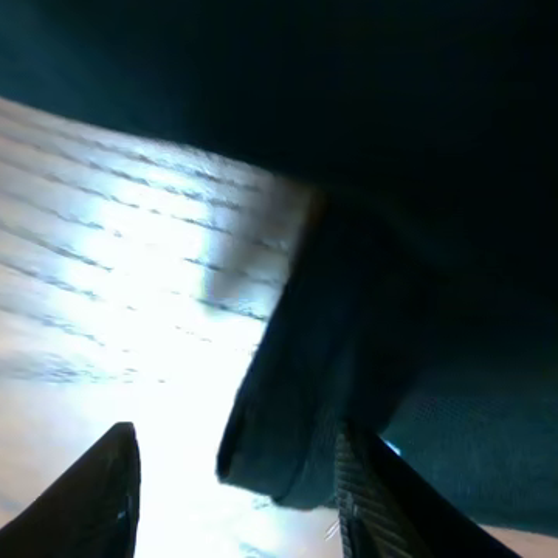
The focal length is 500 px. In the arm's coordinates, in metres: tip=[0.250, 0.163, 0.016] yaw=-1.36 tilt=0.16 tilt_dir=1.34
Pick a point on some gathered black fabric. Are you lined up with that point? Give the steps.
Gathered black fabric: pixel (509, 126)
Where the gripper would land: (251, 380)
Offset right in the image ≈ 0.048 m
Offset up in the image ≈ 0.059 m
Image right, in the arm's axes = (cos(yaw), sin(yaw)) = (cos(-1.36), sin(-1.36)) = (0.209, -0.978)
Image up, in the arm's axes = (-sin(yaw), cos(yaw)) = (0.978, 0.209)
Move = offset right × image right + offset up × image up = 0.048 × (0.209, -0.978) + 0.059 × (0.978, 0.209) = (0.068, -0.035) m
Goal = tip + move = (0.250, 0.163) + (0.068, -0.035) = (0.318, 0.128) m
Length of the move = √(0.068² + (-0.035)²) = 0.076 m
Lined up (within 0.02 m)? 0.076 ≥ 0.02, so no
